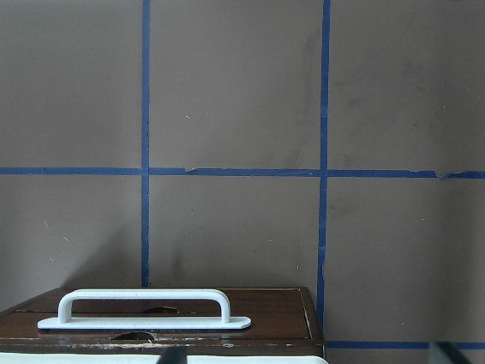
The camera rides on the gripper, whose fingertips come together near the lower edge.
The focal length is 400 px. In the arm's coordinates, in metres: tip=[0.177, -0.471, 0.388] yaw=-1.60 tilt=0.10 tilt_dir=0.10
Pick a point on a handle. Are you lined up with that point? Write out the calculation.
Handle: pixel (63, 321)
Spot straight below the gripper: (289, 248)
Offset right in the picture: about -0.223 m
Offset up in the picture: about -0.050 m
Picture right, in the arm's axes = (cos(yaw), sin(yaw)) = (cos(-1.60), sin(-1.60)) = (-0.029, -1.000)
Picture up, in the arm's axes = (-sin(yaw), cos(yaw)) = (1.000, -0.029)
Move = offset right * picture right + offset up * picture up = -0.223 * (-0.029, -1.000) + (-0.050) * (1.000, -0.029) = (-0.044, 0.224) m
New position = tip + move = (0.177, -0.471) + (-0.044, 0.224) = (0.133, -0.247) m
Length of the move = sqrt((-0.044)^2 + 0.224^2) = 0.228 m
Lined up (within 0.02 m)? 0.228 >= 0.02, so no
